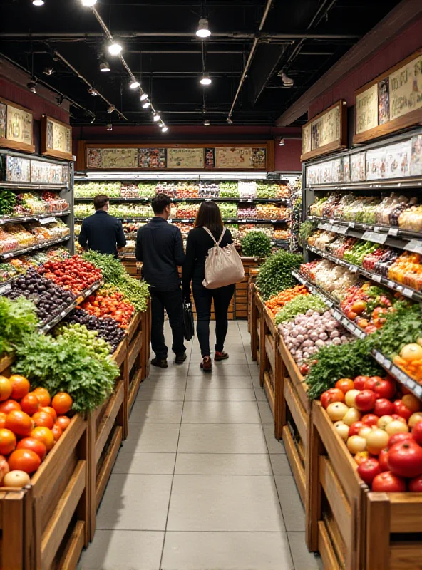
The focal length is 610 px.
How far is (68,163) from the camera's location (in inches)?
398

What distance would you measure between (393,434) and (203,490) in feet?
6.28

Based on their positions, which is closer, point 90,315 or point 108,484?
point 108,484

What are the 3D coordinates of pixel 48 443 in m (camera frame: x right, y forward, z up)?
(-0.78, 2.93, -0.76)

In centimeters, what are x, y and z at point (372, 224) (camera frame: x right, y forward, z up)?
(131, 498, 49)

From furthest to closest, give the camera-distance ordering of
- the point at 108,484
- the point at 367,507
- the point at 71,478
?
the point at 108,484 → the point at 71,478 → the point at 367,507

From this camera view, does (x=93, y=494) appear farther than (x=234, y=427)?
No

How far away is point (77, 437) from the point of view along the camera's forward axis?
10.9ft

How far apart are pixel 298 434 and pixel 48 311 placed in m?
2.16

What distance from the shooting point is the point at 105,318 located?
5512 mm

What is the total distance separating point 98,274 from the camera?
6.80 meters

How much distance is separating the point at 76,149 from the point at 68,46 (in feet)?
19.6

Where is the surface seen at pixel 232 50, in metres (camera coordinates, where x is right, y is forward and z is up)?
(0.33, 9.74, 3.74)

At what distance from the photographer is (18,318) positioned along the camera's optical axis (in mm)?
3412

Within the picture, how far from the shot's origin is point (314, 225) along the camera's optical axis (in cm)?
791

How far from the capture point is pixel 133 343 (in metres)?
6.30

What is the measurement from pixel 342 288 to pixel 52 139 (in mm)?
5195

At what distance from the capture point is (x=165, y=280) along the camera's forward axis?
732cm

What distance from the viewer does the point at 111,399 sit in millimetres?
4711

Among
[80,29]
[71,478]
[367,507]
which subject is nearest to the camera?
[367,507]

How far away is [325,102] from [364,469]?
6088mm

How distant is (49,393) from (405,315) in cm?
213

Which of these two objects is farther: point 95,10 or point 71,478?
point 95,10
